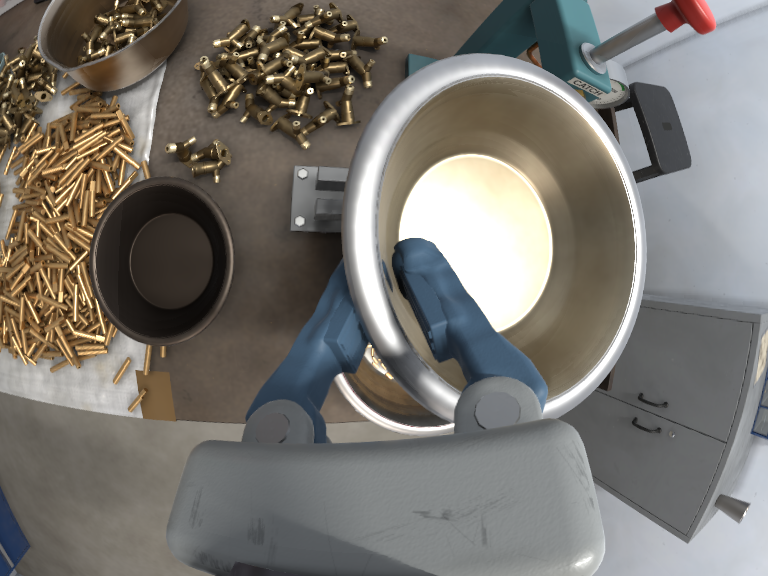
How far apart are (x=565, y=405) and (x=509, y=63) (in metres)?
0.141

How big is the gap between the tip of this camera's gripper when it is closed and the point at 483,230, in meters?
0.059

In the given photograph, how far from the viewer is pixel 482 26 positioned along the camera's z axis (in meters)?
0.256

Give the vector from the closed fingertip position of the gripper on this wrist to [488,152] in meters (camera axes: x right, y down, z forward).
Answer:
(0.049, -0.059, 0.030)

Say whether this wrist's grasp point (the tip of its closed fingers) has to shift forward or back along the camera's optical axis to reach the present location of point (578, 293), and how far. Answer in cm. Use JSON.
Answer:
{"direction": "forward", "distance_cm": 3.3}

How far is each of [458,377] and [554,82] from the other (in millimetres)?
130

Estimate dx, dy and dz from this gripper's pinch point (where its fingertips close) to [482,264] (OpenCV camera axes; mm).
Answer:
(44, -3, 34)

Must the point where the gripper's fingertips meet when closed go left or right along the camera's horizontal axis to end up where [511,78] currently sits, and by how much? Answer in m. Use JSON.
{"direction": "right", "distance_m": 0.047}

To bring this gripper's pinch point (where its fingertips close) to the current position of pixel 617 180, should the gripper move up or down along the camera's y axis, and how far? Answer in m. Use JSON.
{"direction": "up", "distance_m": 0.044}

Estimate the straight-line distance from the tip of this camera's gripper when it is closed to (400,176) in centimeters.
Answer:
3.8

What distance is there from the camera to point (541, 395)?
0.064m

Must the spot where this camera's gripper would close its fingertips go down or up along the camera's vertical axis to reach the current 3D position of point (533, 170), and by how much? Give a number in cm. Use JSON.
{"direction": "up", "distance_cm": 5.3}

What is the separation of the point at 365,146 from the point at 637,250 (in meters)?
0.137

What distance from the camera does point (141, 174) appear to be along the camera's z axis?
289mm

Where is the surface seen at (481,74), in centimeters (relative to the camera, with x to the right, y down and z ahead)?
(3.6, -7.9, 10.4)

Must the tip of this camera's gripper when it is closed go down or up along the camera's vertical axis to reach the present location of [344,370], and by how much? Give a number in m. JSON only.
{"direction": "down", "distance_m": 0.033}

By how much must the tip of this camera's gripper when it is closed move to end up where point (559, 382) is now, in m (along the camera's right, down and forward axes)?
(0.073, 0.049, 0.006)

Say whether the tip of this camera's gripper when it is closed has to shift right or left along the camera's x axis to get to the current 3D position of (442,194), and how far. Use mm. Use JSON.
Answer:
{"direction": "right", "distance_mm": 24}

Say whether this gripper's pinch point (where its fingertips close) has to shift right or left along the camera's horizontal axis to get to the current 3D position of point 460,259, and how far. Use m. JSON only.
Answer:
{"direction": "right", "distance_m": 0.032}

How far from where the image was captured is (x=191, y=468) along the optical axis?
0.164 ft
